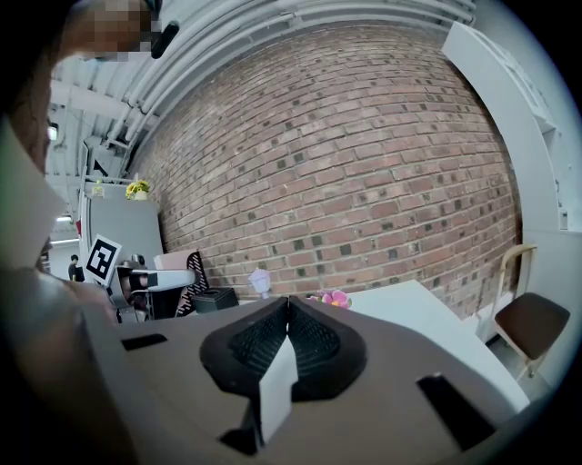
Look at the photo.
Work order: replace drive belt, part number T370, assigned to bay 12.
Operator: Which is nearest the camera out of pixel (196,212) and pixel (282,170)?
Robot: pixel (282,170)
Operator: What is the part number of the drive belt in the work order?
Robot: The part number of the drive belt is T370.
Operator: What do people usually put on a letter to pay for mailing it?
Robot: A postage stamp
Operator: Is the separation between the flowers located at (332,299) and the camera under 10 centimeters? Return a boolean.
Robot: False
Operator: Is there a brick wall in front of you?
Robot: Yes, there is a brick wall in front of you.
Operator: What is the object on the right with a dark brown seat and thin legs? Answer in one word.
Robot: Chair
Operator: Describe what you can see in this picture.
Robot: A wide fisheye view shows black gripper fingers in front of a brick wall, with a white table, a brown-seated chair, some flowers and a black-and-white square marker around the room.
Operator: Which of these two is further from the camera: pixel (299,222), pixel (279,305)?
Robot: pixel (299,222)
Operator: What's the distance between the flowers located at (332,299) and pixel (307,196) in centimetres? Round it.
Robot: 40
